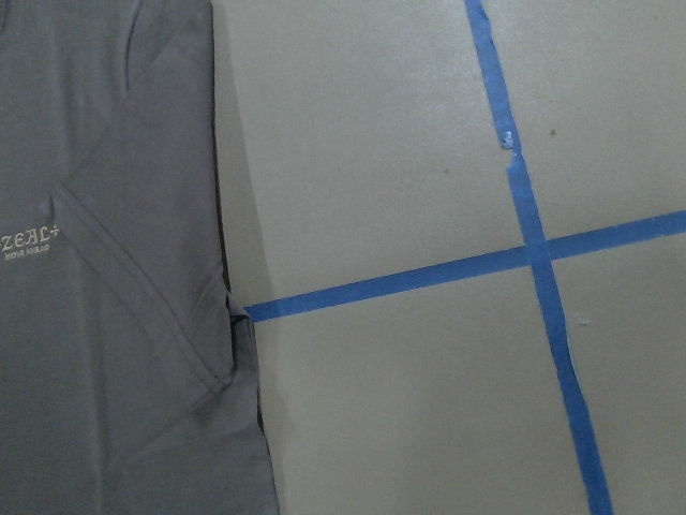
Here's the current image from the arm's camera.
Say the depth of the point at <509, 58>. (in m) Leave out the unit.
0.258
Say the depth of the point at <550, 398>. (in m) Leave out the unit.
0.235
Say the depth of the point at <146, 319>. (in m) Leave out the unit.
0.286
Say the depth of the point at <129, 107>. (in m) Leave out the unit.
0.309
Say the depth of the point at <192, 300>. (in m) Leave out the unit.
0.278
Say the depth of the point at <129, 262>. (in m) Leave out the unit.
0.294
